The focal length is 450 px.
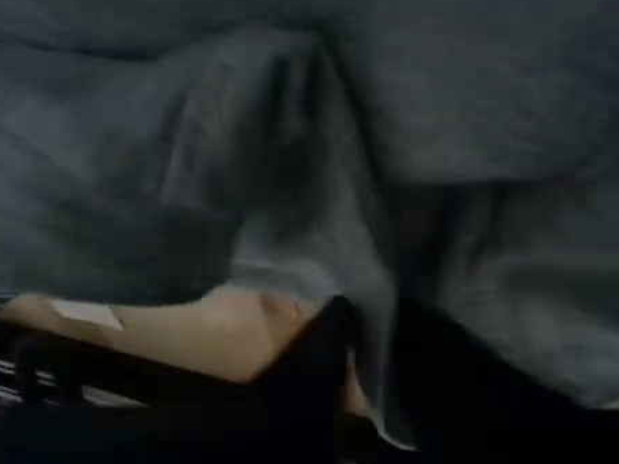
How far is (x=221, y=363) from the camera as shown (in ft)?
0.683

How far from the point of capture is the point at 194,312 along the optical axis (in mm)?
180

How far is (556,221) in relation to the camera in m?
0.106

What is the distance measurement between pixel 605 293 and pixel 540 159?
0.044 metres

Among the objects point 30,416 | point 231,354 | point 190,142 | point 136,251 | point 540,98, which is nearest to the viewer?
point 30,416

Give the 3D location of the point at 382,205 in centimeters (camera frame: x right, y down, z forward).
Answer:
(1.9, -0.7, 11.5)

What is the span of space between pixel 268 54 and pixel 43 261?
0.393ft

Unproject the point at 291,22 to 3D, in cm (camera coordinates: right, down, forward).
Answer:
(-0.4, -4.6, 9.9)

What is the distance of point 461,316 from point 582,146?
0.192 ft

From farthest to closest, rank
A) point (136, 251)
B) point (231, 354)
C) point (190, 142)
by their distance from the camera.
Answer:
point (231, 354) > point (136, 251) > point (190, 142)

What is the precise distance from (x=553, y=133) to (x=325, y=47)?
2.12 inches

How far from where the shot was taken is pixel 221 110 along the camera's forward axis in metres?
0.112

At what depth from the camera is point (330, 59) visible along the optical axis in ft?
0.331

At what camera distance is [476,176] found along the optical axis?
106mm

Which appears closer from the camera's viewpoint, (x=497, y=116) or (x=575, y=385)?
(x=497, y=116)

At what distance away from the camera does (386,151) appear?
0.109 metres

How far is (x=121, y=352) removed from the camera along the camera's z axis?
0.234 m

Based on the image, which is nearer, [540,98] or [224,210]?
[540,98]

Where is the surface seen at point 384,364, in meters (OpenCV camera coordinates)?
(0.019, 0.032, 0.107)

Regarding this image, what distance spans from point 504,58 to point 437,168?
2.9 centimetres

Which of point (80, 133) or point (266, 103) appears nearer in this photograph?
point (266, 103)

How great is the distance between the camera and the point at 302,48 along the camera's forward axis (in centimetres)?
10.0
